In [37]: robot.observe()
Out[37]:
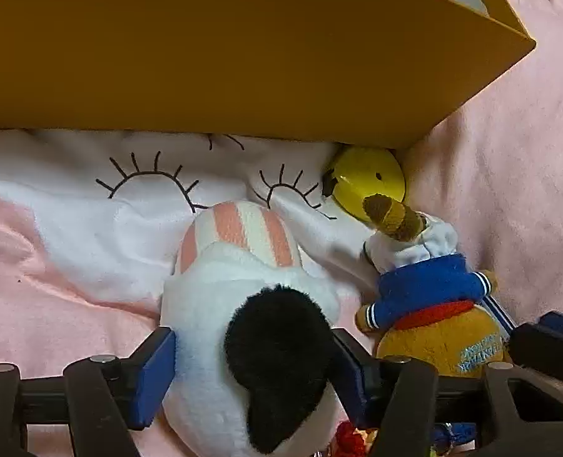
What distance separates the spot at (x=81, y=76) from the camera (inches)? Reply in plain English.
Measured from the camera, the spot at (x=81, y=76) is 7 inches away.

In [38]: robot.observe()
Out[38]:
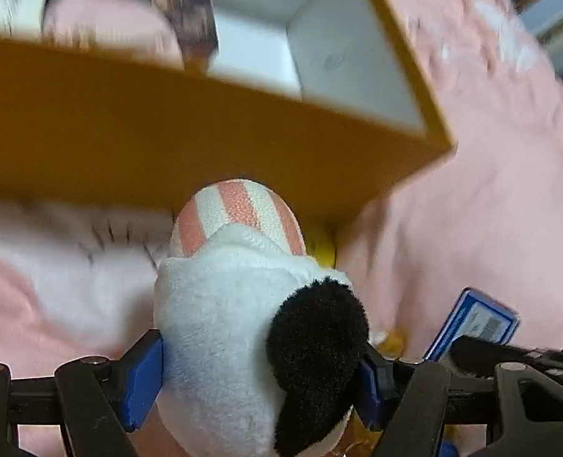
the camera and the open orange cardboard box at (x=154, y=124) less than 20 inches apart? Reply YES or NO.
YES

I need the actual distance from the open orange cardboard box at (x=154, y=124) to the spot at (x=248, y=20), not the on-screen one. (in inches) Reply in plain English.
The estimated distance from the spot at (x=248, y=20) to the open orange cardboard box at (x=154, y=124) is 10 inches.

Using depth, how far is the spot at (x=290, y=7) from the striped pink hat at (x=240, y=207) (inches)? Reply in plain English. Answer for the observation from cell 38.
Straight-line distance, the spot at (x=290, y=7) to the striped pink hat at (x=240, y=207): 11 inches.

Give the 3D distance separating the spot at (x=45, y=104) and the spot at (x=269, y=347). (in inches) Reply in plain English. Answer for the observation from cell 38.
The spot at (x=45, y=104) and the spot at (x=269, y=347) are 5 inches apart.

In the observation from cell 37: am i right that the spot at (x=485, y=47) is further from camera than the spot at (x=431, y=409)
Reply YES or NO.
YES

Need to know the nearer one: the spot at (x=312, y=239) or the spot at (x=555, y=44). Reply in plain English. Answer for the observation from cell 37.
In the depth comparison of the spot at (x=312, y=239) and the spot at (x=555, y=44), the closer one is the spot at (x=312, y=239).

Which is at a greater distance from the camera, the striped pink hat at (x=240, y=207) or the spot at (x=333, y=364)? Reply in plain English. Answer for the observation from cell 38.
Out of the striped pink hat at (x=240, y=207) and the spot at (x=333, y=364), the one further from the camera is the striped pink hat at (x=240, y=207).

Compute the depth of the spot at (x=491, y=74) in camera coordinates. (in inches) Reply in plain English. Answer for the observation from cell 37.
The spot at (x=491, y=74) is at a depth of 8 inches.

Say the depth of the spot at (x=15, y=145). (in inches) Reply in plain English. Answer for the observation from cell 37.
The depth of the spot at (x=15, y=145) is 7 inches.

